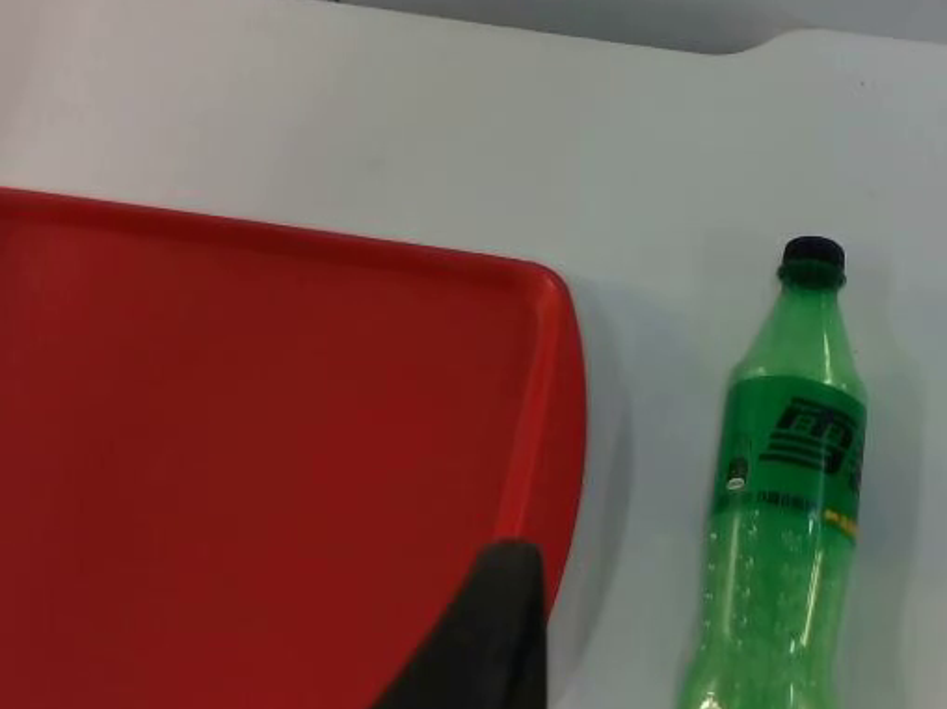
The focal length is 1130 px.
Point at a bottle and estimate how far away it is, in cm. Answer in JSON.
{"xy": [791, 443], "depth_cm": 46.2}
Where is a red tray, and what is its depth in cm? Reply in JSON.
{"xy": [270, 428], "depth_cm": 53.3}
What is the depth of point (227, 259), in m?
0.580
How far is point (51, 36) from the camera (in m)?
0.659
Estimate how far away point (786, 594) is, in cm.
43.9
